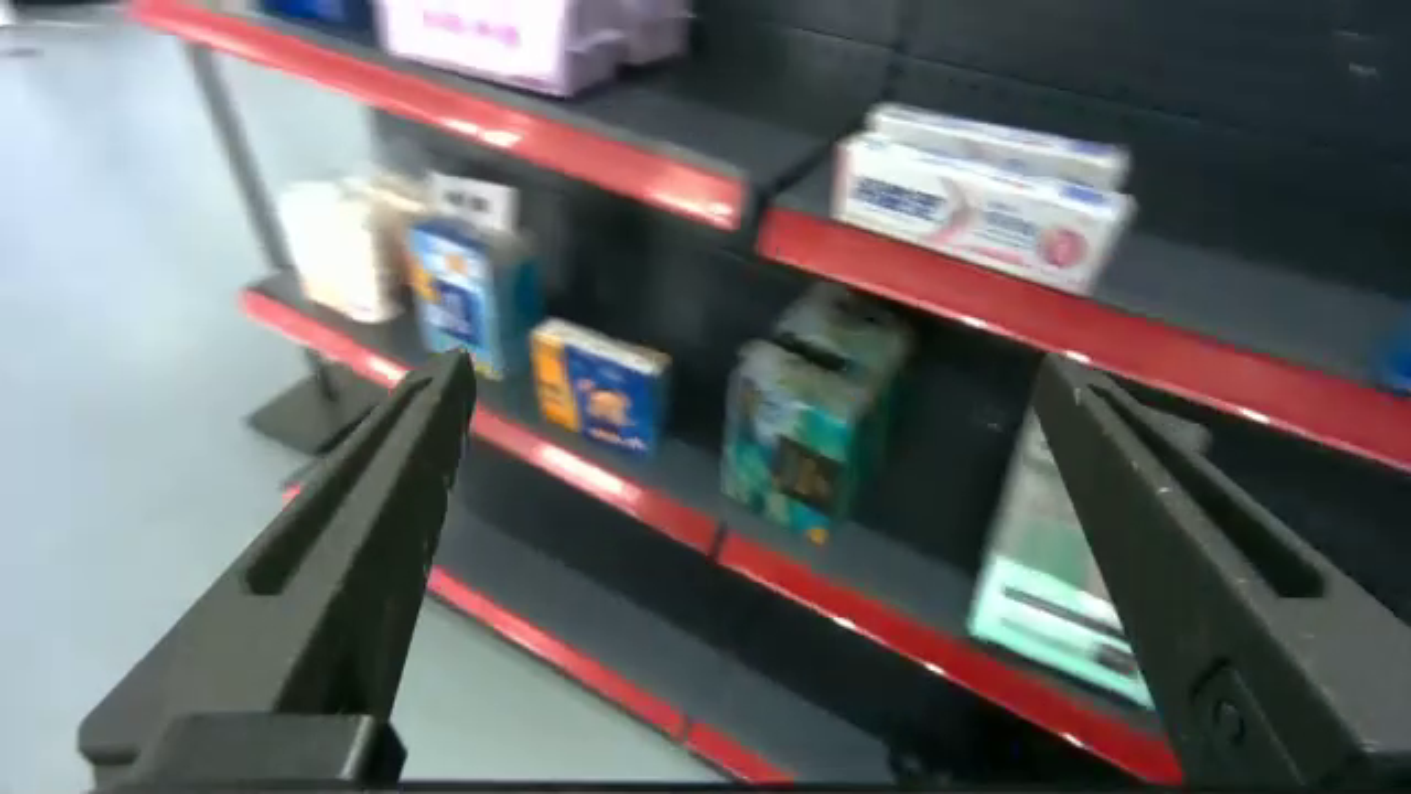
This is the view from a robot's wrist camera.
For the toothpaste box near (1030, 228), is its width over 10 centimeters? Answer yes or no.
no

